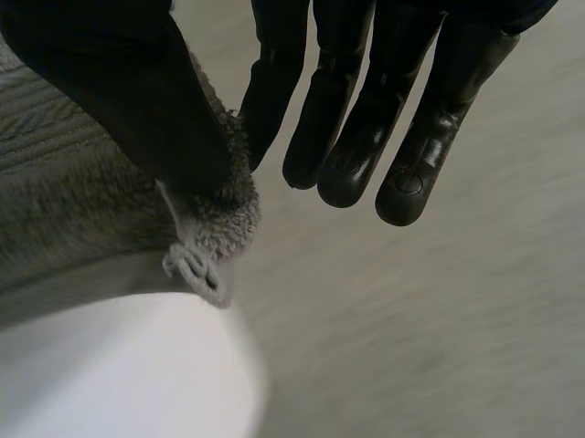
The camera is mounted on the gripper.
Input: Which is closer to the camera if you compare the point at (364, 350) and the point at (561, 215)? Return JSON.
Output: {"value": "point at (561, 215)"}
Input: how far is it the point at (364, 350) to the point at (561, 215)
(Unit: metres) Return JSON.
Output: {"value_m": 0.353}
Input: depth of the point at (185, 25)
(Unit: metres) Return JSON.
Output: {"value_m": 0.548}
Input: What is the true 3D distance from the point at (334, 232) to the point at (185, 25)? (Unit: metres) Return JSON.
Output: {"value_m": 0.393}
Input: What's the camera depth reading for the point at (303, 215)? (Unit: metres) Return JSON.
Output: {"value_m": 0.568}
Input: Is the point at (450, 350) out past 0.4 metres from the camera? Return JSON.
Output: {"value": true}
